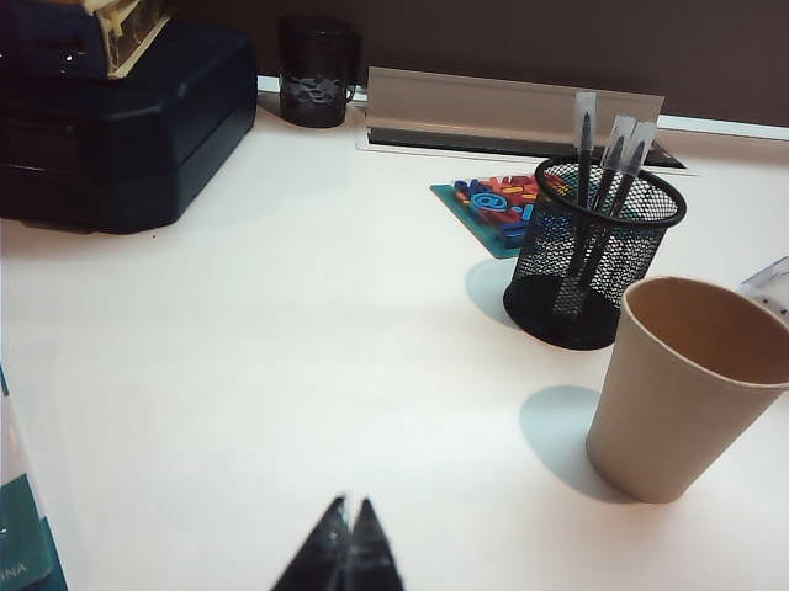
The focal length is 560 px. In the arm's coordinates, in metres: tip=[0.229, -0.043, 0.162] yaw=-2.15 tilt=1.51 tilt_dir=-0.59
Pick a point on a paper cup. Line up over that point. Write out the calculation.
Paper cup: pixel (683, 388)
Going straight down, the gripper lands: below the image
Gap right in the image ≈ 0.126 m
Gap up in the image ≈ 0.112 m
Image right, in the arm's axes = (cos(yaw), sin(yaw)) = (cos(-2.15), sin(-2.15)) = (-0.547, -0.837)
Image up, in the arm's axes = (-sin(yaw), cos(yaw)) = (0.837, -0.547)
Move = gap right × image right + gap up × image up = 0.126 × (-0.547, -0.837) + 0.112 × (0.837, -0.547) = (0.025, -0.167) m
Goal = tip + move = (0.229, -0.043) + (0.025, -0.167) = (0.254, -0.210) m
Distance to move = √(0.025² + (-0.167)²) = 0.169 m
Already lined up (within 0.02 m)? 0.169 ≥ 0.02, so no
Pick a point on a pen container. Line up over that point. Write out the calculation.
Pen container: pixel (592, 253)
Going straight down, the gripper lands: below the image
Gap right in the image ≈ 0.122 m
Gap up in the image ≈ 0.230 m
Image right, in the arm's axes = (cos(yaw), sin(yaw)) = (cos(-2.15), sin(-2.15)) = (-0.547, -0.837)
Image up, in the arm's axes = (-sin(yaw), cos(yaw)) = (0.837, -0.547)
Move = gap right × image right + gap up × image up = 0.122 × (-0.547, -0.837) + 0.230 × (0.837, -0.547) = (0.126, -0.228) m
Goal = tip + move = (0.229, -0.043) + (0.126, -0.228) = (0.355, -0.271) m
Distance to move = √(0.126² + (-0.228)²) = 0.260 m
Already lined up (within 0.02 m)? 0.260 ≥ 0.02, so no
